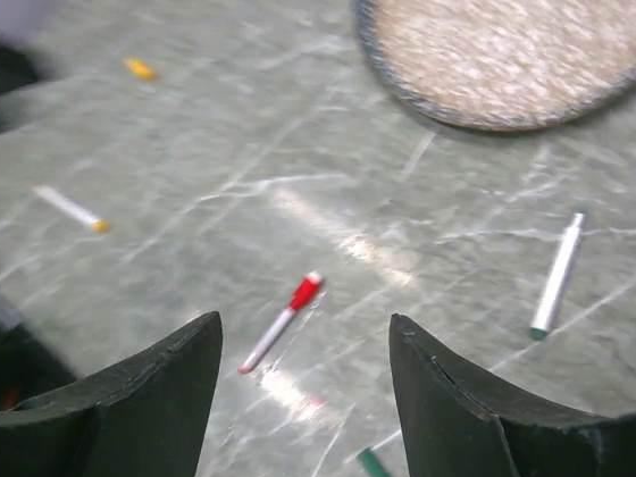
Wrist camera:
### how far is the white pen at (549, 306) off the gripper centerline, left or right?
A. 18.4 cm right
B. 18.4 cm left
A.

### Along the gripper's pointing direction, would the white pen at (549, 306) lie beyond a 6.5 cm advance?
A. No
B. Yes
B.

